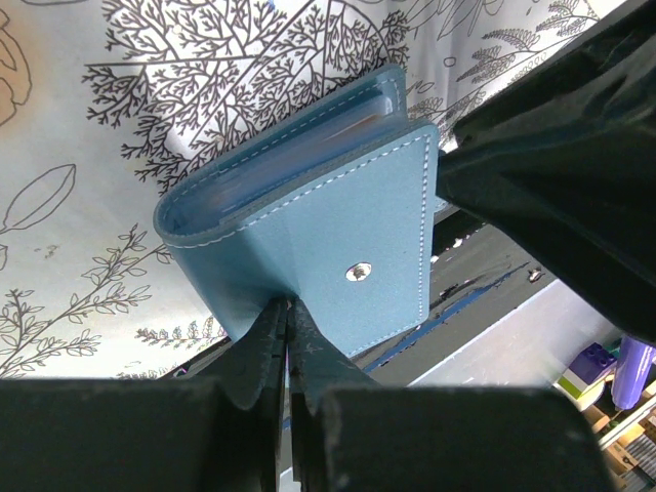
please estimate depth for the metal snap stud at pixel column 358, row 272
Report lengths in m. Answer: 0.145
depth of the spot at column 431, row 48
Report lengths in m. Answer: 0.130
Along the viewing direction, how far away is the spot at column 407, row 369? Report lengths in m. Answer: 0.275
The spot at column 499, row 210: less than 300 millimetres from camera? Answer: yep
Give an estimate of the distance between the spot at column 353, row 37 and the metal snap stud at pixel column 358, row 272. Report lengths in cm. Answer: 6.9
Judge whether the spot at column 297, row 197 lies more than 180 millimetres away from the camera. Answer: nope
